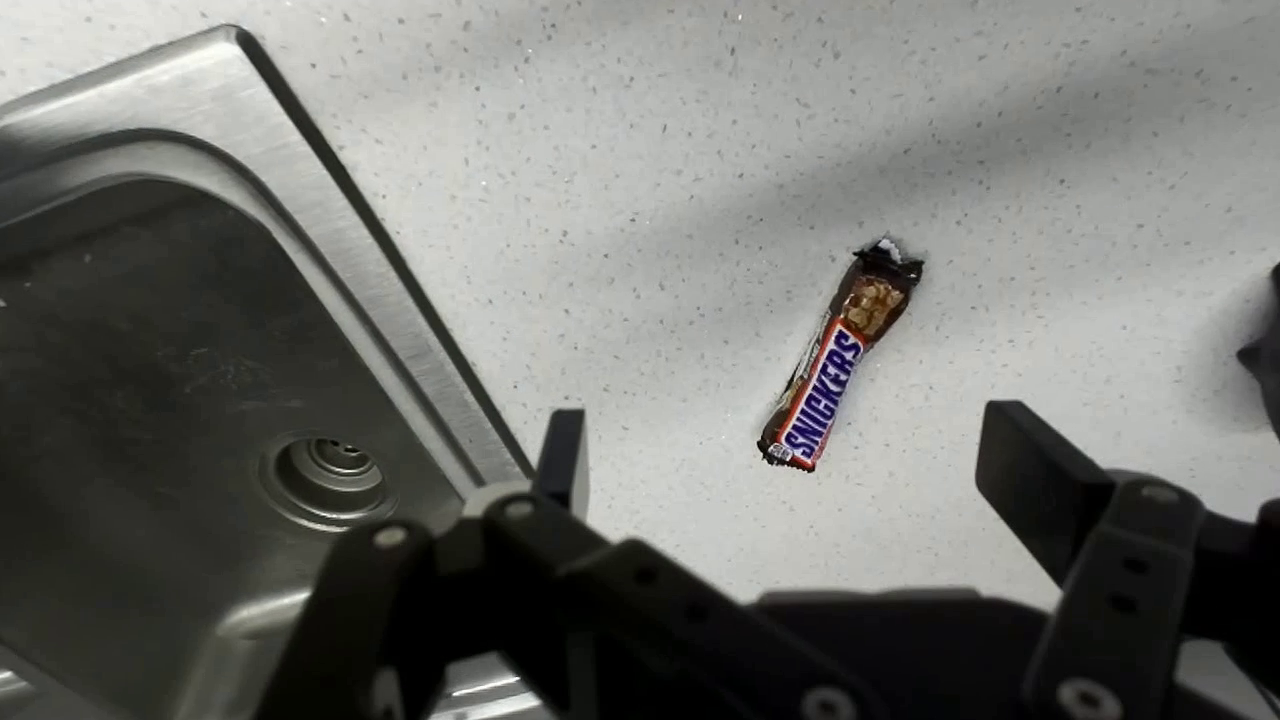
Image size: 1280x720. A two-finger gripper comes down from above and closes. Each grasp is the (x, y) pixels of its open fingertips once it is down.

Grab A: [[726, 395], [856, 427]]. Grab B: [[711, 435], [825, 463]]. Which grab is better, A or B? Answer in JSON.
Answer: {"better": "A", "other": "off_balance"}

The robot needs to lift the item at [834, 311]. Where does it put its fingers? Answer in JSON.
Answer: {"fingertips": [[765, 353], [904, 335]]}

